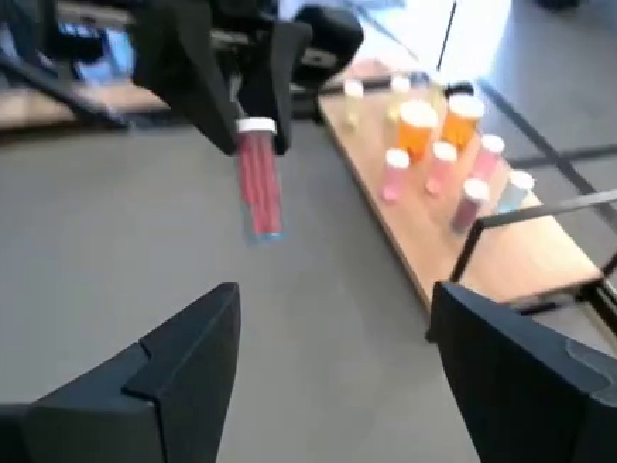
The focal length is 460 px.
Input: Find the distance between the white cap seen at [257, 124] and the camera. (in cm) Format: JSON
Output: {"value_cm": 23.0}
Input: Tell me the distance between the camera and the spot at [287, 291]. (in cm) Format: JSON
Output: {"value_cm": 51.5}
Input: Which object has the greater depth, the spot at [451, 405] or the spot at [572, 68]? Format: JSON
Output: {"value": "spot at [572, 68]"}
